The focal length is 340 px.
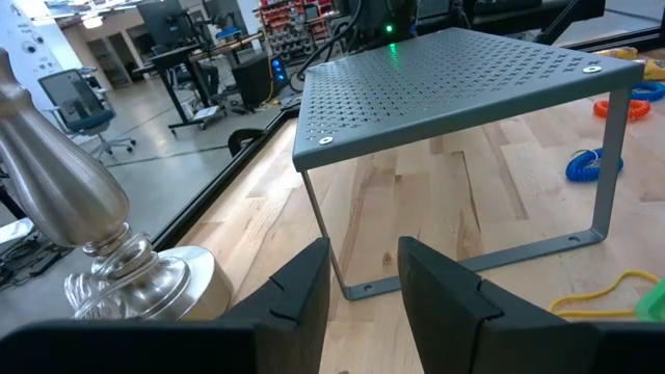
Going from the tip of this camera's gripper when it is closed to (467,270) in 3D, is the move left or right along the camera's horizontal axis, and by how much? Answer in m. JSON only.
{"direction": "right", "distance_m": 0.021}

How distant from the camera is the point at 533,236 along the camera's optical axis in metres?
0.286

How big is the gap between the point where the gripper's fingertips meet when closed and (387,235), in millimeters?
233

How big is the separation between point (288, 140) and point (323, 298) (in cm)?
57.4

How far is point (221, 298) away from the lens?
0.302 metres

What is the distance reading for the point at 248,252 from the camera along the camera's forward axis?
37.2 centimetres

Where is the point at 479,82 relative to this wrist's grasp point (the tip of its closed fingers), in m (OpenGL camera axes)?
(0.093, 0.096, -0.130)

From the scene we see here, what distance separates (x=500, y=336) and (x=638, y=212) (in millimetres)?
319

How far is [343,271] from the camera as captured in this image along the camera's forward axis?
310mm

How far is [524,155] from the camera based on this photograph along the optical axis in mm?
393

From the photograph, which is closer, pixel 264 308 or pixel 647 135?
pixel 264 308

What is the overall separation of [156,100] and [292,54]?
2.326 meters

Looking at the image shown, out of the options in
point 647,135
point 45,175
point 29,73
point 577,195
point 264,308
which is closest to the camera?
point 264,308

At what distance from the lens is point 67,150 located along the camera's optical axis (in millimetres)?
228

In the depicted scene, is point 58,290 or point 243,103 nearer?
point 58,290

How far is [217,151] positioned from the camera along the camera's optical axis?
3522 millimetres

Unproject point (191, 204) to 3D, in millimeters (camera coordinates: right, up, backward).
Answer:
(-209, -21, -487)

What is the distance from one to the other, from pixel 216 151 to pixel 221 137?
0.396 m

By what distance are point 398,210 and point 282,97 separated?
459.1 cm

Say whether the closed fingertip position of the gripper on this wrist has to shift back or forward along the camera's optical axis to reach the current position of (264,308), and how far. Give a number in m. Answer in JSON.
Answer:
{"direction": "back", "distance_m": 0.048}

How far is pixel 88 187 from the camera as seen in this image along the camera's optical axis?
0.233m

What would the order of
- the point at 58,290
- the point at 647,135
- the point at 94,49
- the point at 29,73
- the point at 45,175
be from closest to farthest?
the point at 45,175, the point at 647,135, the point at 58,290, the point at 29,73, the point at 94,49

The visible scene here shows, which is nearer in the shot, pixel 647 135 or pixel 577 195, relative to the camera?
pixel 577 195

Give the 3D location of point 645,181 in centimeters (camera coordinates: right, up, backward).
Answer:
(28.6, 0.8, -30.7)

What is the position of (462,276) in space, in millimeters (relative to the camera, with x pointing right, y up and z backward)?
(29, -20, -76)

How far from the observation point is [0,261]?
2499 mm

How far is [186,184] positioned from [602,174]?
3.128 metres
